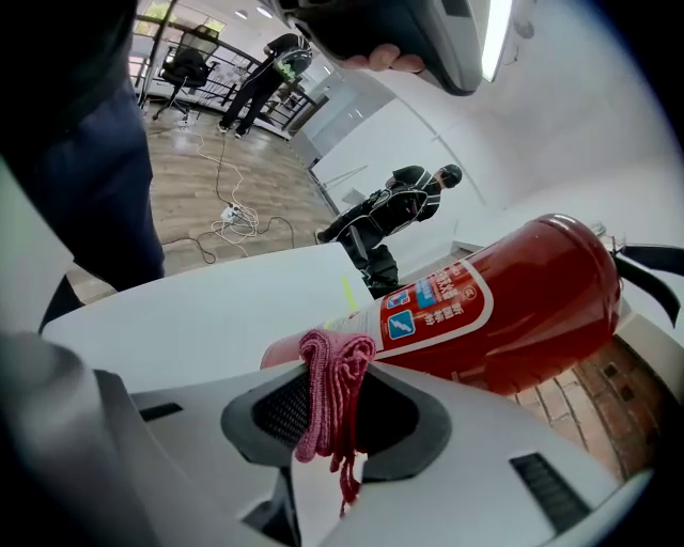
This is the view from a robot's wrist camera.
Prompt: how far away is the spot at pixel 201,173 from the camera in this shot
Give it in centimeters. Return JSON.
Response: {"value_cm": 104.6}

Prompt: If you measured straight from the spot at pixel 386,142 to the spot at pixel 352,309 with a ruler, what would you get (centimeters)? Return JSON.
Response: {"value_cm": 295.1}

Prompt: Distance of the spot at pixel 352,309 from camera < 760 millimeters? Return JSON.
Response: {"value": true}

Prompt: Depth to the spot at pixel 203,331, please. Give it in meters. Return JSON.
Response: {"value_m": 0.194}

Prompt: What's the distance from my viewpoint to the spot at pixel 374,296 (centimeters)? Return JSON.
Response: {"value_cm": 95.2}

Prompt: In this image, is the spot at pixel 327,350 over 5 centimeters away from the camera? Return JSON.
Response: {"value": true}

